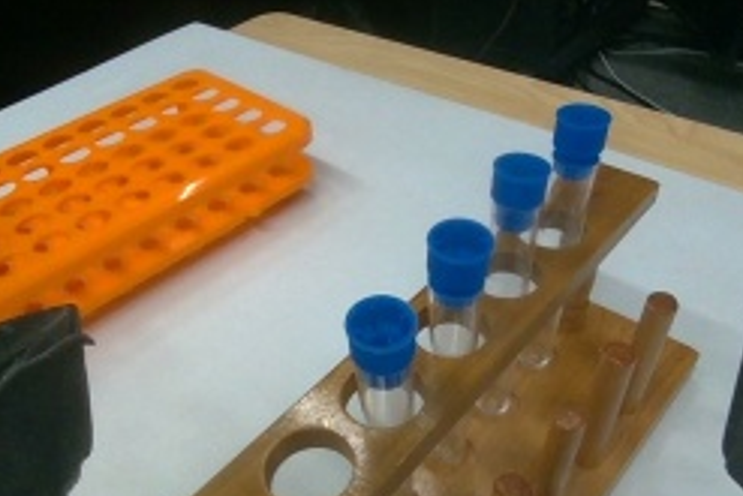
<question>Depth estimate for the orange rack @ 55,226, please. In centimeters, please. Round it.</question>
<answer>32</answer>
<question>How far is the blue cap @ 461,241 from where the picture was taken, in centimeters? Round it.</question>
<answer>16</answer>
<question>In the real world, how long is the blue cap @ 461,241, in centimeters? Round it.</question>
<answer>2</answer>
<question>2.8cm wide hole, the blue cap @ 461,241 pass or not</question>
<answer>Yes.</answer>
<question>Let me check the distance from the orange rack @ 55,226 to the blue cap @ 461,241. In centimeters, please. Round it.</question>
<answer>23</answer>
